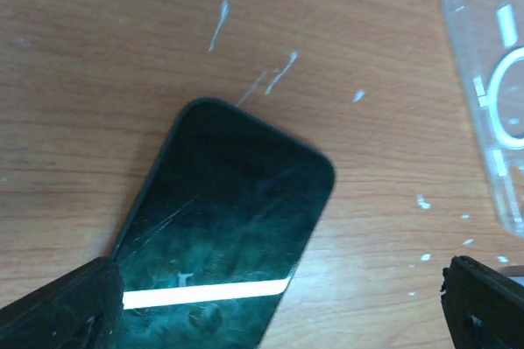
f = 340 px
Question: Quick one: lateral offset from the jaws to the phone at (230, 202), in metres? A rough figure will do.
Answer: I'd say 0.02 m to the left.

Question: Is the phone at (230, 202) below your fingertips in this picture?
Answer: No.

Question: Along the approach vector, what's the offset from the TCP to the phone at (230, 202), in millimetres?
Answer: 41 mm in the pointing direction.

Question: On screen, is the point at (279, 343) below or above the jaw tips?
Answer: The point at (279, 343) appears below the jaw tips in the camera image.

